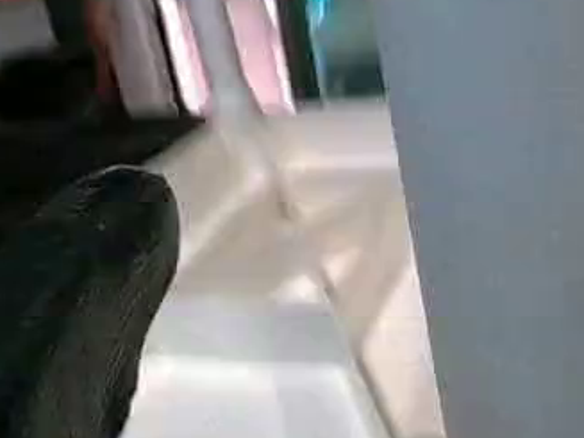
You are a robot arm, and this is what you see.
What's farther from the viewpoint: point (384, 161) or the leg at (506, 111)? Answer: point (384, 161)
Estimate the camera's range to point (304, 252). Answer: about 383 mm
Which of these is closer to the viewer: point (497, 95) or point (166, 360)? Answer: point (497, 95)
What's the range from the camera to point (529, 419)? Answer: about 98 mm
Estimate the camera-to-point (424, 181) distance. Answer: about 94 mm
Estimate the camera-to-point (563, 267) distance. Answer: about 89 mm
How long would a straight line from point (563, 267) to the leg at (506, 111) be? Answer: about 22 mm
